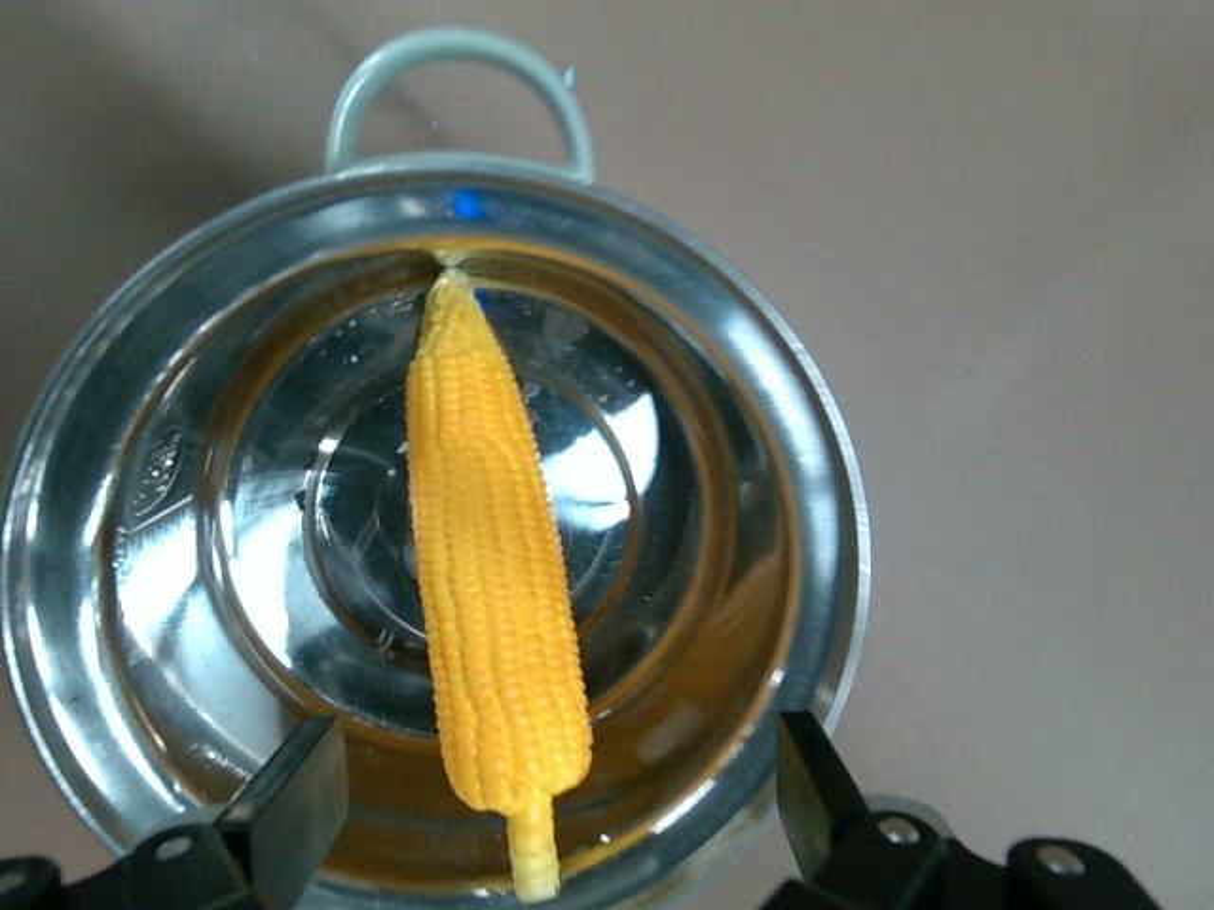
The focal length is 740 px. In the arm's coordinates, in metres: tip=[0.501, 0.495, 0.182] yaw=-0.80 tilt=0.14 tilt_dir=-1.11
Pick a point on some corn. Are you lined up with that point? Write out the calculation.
Corn: pixel (490, 564)
Spot straight below the gripper: (545, 614)
Offset right in the image ≈ -0.017 m
Offset up in the image ≈ 0.017 m
Image right, in the arm's axes = (cos(yaw), sin(yaw)) = (cos(-0.80), sin(-0.80)) = (0.697, -0.717)
Image up, in the arm's axes = (-sin(yaw), cos(yaw)) = (0.717, 0.697)
Move = offset right * image right + offset up * image up = -0.017 * (0.697, -0.717) + 0.017 * (0.717, 0.697) = (0.000, 0.024) m
New position = tip + move = (0.501, 0.495) + (0.000, 0.024) = (0.501, 0.519) m
Distance to move = sqrt(0.000^2 + 0.024^2) = 0.024 m
Lined up (within 0.02 m)? 0.024 >= 0.02, so no
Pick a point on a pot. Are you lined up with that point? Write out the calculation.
Pot: pixel (213, 586)
Spot straight below the gripper: (545, 614)
Offset right in the image ≈ -0.119 m
Offset up in the image ≈ -0.002 m
Image right, in the arm's axes = (cos(yaw), sin(yaw)) = (cos(-0.80), sin(-0.80)) = (0.697, -0.717)
Image up, in the arm's axes = (-sin(yaw), cos(yaw)) = (0.717, 0.697)
Move = offset right * image right + offset up * image up = -0.119 * (0.697, -0.717) + (-0.002) * (0.717, 0.697) = (-0.084, 0.084) m
New position = tip + move = (0.501, 0.495) + (-0.084, 0.084) = (0.417, 0.579) m
Distance to move = sqrt((-0.084)^2 + 0.084^2) = 0.119 m
Lined up (within 0.02 m)? 0.119 >= 0.02, so no
